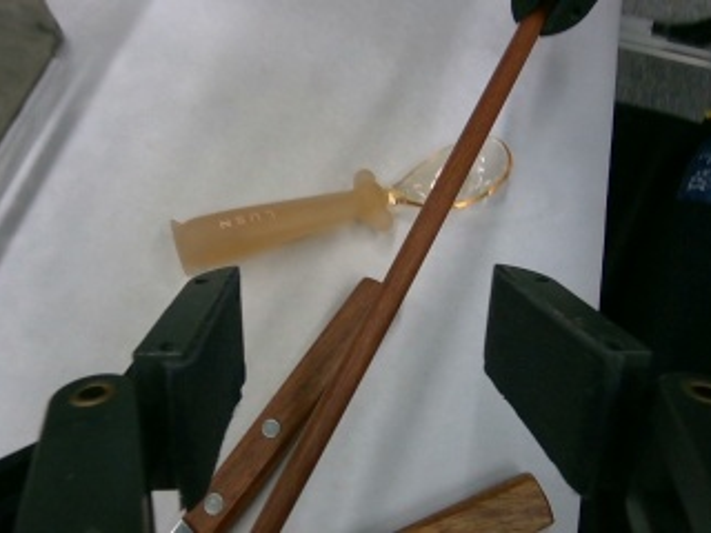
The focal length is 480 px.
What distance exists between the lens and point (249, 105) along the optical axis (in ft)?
0.663

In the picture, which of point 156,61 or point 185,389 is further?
point 156,61

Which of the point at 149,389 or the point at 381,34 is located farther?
the point at 381,34

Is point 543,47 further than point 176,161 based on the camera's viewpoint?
Yes

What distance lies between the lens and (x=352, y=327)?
16.4 centimetres

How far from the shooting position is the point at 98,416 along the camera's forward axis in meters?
0.058

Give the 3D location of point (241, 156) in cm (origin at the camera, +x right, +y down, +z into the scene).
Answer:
(-4.7, -4.5, 19.4)

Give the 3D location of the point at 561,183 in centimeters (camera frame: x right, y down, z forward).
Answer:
(8.5, -3.5, 20.5)

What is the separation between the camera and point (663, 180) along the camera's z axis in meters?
0.267

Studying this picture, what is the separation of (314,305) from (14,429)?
108 mm

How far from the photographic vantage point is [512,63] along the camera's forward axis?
14.3cm

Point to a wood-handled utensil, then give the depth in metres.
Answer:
(301, 394), 0.154 metres

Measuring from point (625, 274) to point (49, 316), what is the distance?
0.821 feet

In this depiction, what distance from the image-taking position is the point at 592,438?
2.91 inches

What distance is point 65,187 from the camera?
181 millimetres

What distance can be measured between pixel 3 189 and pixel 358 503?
17.5 centimetres

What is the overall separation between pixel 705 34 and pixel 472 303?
1.298 meters

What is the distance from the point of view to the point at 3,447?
0.149 m
